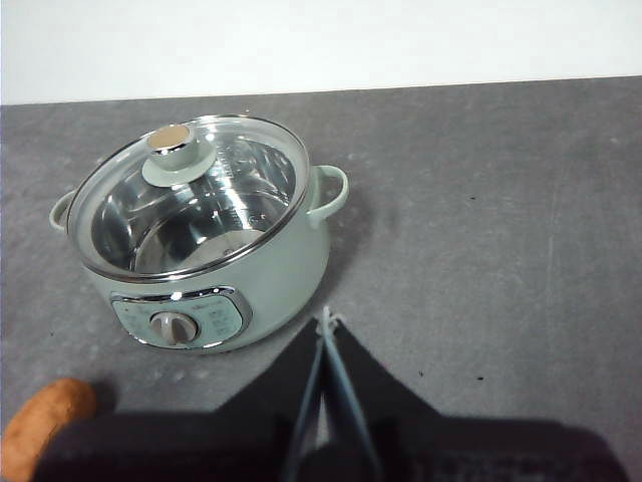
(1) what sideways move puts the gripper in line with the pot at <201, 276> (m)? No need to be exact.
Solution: Left: 0.10 m.
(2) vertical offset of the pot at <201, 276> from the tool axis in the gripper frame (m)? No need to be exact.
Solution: Down: 0.09 m.
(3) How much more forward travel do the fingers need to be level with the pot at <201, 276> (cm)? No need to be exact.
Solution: 21 cm.
